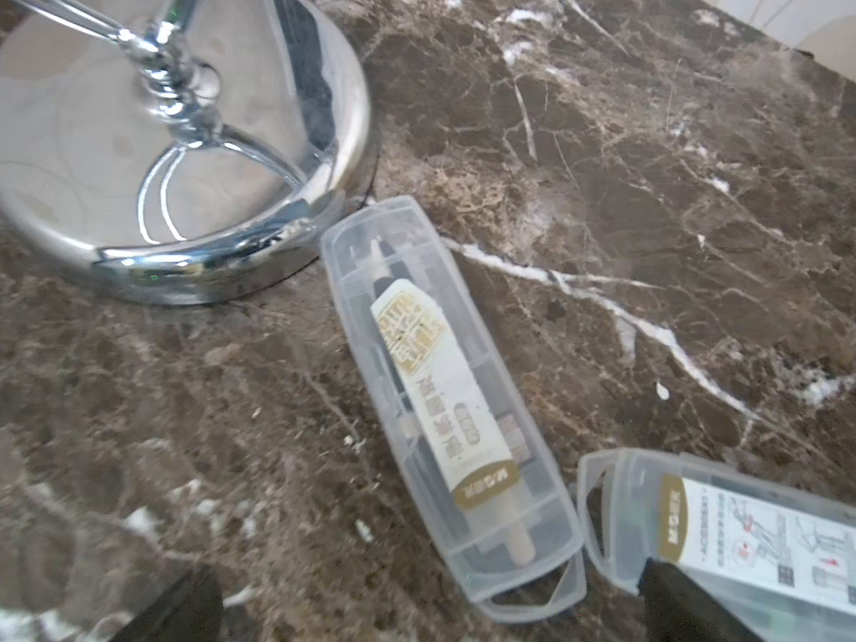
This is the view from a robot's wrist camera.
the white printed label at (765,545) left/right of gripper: right
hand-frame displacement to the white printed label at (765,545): right by 10.5 cm / down by 2.2 cm / forward by 2.9 cm
